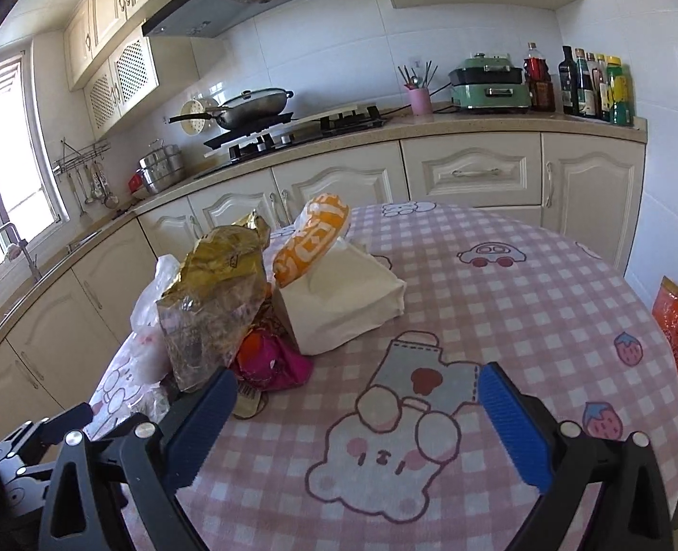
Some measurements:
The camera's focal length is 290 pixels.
Q1. How big is the depth gap between the green cooker located at (489, 82) and the round table located at (520, 299)? In m, please. A rough figure will do. Return JSON.
A1. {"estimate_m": 0.44}

Q2. What's the difference between how far the wok located at (254, 104) is and how far the long counter located at (496, 123) is from the camera? In m, please. A rough figure will do. Return JSON.
A2. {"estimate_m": 0.36}

Q3. Give the depth of the point at (431, 418) relative to the camera. In m, please. A rough figure will do. Return JSON.
A3. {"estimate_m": 0.15}

